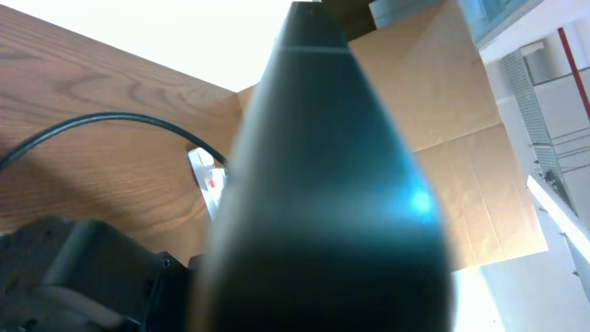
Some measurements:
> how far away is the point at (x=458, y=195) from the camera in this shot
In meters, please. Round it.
0.93 meters
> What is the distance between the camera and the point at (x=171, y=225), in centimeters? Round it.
53 centimeters
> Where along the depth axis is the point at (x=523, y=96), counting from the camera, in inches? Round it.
112 inches
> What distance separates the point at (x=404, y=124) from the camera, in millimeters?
951 millimeters
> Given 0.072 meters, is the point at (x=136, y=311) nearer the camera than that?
No
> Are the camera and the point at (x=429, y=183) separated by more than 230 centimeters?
No
